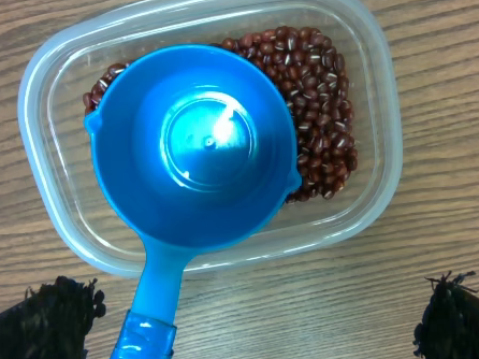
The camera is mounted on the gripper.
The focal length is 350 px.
The gripper's vertical error to the small blue scoop at (x=190, y=125), expressed in its own frame, is 0.02 m up.
The forward distance from the fingertips along the approach axis to the small blue scoop at (x=190, y=125) is 0.10 m.
Relative to the gripper, the small blue scoop at (x=190, y=125) is on the left.
